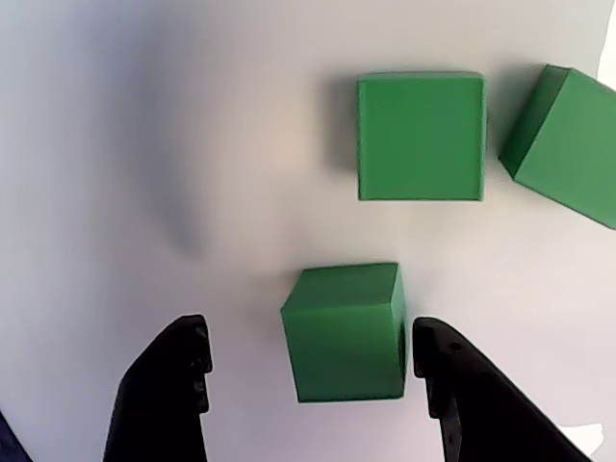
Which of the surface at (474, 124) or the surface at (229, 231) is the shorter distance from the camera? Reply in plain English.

Of the surface at (474, 124) and the surface at (229, 231), nearest the camera position is the surface at (474, 124).

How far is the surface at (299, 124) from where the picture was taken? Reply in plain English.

The surface at (299, 124) has a depth from the camera of 9.9 cm.

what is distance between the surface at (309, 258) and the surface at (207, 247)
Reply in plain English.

The estimated distance from the surface at (207, 247) to the surface at (309, 258) is 2.2 cm.

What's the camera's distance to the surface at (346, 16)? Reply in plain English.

The distance from the camera to the surface at (346, 16) is 9.2 cm.

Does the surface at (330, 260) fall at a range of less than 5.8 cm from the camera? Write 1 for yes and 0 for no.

0

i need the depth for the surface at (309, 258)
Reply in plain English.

The scene depth at the surface at (309, 258) is 10.9 cm.

